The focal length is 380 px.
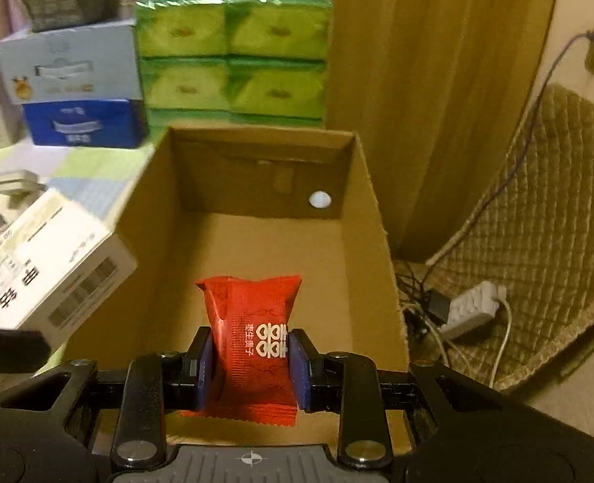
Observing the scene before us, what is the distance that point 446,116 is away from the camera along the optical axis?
75.0 cm

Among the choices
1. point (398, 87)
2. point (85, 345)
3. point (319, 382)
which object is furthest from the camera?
point (398, 87)

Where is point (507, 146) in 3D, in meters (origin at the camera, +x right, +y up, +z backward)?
(0.495, 0.215, -0.794)

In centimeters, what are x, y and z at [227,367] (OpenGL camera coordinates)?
(-2.3, -4.2, -12.4)

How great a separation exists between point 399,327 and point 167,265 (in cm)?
27.2

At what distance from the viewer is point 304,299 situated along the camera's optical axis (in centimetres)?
40.5

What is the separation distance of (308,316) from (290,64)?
0.310m

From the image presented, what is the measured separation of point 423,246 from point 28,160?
938 mm

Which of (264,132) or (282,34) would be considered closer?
(264,132)

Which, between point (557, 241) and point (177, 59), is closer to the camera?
point (177, 59)

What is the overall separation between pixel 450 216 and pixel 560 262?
0.430 m

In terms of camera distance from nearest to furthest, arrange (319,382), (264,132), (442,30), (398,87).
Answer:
(319,382) → (264,132) → (442,30) → (398,87)

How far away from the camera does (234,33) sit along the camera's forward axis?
1.445 feet

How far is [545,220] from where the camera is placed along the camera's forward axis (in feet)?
1.908

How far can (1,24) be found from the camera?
1100 mm

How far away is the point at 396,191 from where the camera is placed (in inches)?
34.98

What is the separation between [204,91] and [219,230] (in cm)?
19.7

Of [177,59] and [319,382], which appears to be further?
[177,59]

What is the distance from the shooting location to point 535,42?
61.6 cm

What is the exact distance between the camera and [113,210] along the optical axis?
476 millimetres

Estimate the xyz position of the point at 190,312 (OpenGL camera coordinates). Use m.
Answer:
(-0.107, -0.072, -0.378)

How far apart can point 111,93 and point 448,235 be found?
859mm

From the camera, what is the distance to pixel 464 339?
729mm
